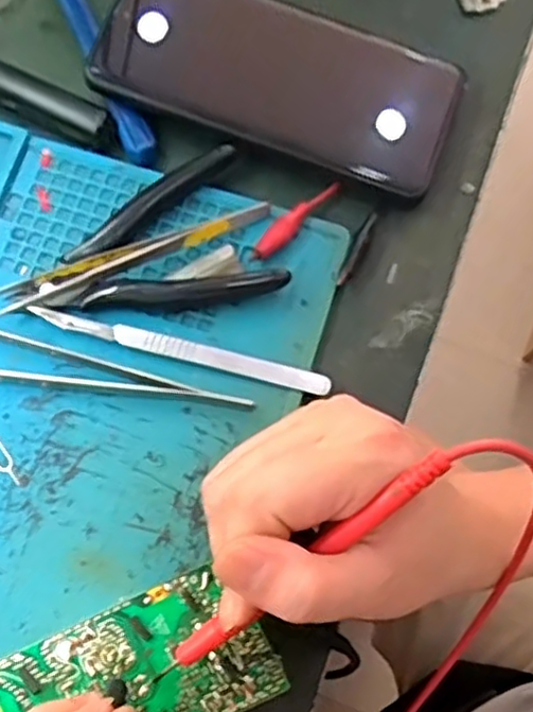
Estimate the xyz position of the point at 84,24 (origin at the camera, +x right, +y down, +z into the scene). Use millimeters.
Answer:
(-92, -154, 394)

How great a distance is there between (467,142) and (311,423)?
0.198 meters

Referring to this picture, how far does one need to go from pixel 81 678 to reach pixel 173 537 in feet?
0.234

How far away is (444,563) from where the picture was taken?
0.808 feet

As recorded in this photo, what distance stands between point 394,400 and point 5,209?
0.199 meters

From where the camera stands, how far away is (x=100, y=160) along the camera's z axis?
363 millimetres

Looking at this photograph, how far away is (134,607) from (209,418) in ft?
0.304

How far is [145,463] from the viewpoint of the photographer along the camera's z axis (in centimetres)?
30.3

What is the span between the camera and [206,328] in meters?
0.333

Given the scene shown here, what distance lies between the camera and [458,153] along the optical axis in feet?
1.254

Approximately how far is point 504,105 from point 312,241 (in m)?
0.116

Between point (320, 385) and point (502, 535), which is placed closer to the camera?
point (502, 535)

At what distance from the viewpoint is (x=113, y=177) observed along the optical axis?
360mm

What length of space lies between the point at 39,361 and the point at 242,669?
0.526ft

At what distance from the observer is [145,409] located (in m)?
0.313

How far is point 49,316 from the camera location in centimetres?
32.1

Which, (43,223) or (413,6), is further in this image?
(413,6)

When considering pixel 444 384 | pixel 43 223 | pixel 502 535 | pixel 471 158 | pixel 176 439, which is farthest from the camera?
pixel 444 384

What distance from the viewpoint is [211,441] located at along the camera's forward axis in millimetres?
310

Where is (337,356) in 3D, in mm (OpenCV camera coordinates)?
(30, 4, 336)

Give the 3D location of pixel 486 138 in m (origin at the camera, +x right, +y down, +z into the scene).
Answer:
(0.101, -0.094, 0.389)

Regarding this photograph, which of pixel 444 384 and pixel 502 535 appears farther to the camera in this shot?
pixel 444 384

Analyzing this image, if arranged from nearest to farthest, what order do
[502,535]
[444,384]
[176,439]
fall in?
[502,535] < [176,439] < [444,384]
